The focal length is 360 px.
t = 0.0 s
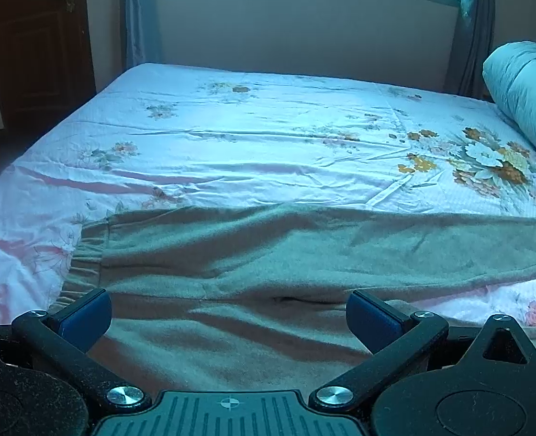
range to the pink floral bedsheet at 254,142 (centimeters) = 80.2
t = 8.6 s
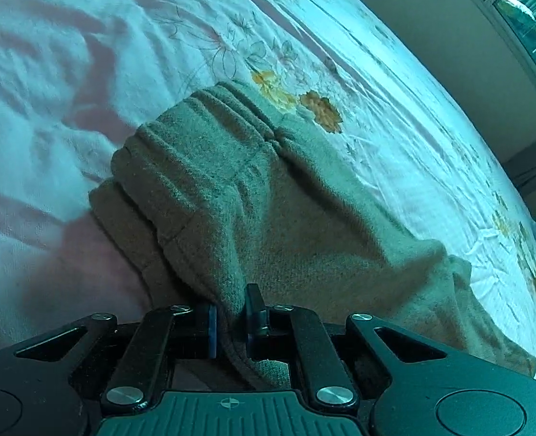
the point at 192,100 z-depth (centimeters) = 17.5
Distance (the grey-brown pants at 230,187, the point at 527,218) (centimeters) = 145.5
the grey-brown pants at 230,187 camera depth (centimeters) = 15.6
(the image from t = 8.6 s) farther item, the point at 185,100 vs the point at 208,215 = point at 185,100
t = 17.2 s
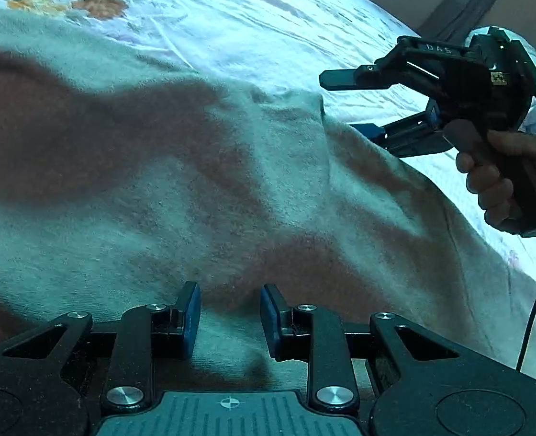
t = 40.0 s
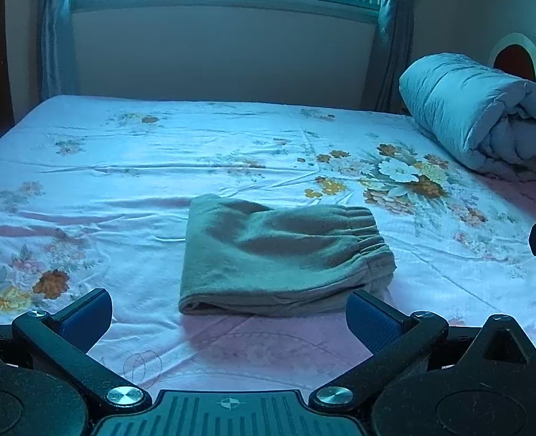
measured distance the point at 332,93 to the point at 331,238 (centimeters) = 146.5
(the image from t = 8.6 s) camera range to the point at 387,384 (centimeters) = 6.8
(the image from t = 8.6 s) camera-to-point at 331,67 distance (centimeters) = 46.9
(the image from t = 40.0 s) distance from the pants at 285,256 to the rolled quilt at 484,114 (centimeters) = 76.3
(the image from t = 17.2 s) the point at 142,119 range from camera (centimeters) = 17.7
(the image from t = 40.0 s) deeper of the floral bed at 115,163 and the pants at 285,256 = floral bed
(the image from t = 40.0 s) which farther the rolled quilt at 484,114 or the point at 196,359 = rolled quilt at 484,114
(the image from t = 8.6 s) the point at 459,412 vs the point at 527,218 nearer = point at 459,412
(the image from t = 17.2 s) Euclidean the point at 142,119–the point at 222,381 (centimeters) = 13.4
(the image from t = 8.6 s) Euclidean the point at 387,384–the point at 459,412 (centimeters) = 1.8
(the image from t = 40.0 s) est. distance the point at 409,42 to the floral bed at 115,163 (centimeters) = 159.2
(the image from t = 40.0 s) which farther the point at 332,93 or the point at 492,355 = point at 332,93
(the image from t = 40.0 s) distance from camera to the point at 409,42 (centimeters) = 161.8
